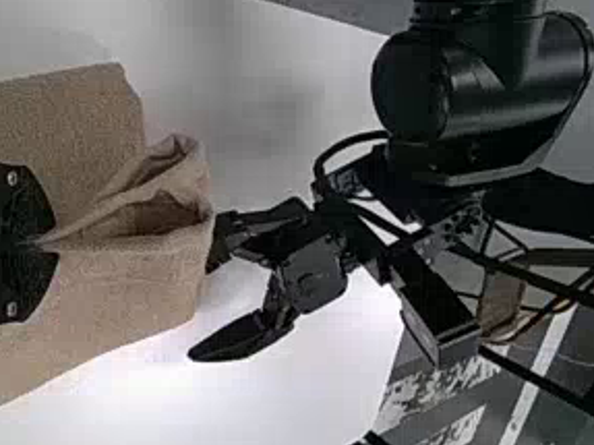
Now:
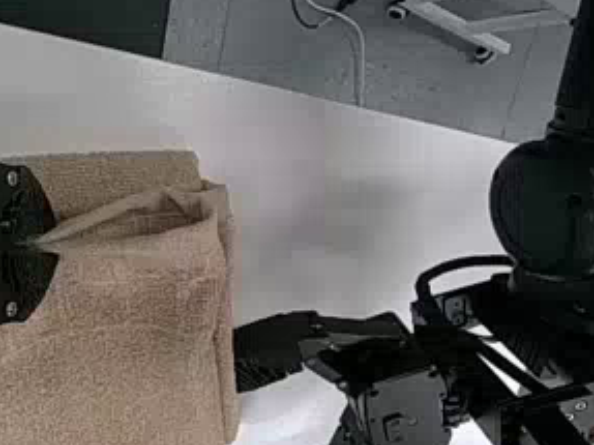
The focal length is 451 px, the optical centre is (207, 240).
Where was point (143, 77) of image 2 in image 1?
out of view
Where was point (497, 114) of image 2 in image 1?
hidden
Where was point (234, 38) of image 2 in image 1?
out of view
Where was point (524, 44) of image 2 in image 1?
out of view
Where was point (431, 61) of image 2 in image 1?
out of view
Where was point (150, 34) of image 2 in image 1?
out of view
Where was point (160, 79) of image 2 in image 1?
out of view
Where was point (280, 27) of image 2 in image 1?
out of view
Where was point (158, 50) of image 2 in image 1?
out of view
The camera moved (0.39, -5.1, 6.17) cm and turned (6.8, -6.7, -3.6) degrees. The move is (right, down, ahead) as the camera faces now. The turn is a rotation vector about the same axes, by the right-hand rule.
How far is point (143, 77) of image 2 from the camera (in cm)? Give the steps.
In image 1: out of view, so can't triangulate
Estimated depth ≈ 25.2 cm
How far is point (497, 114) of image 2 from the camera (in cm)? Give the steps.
In image 1: hidden, so can't triangulate
Estimated depth ≈ 162.5 cm
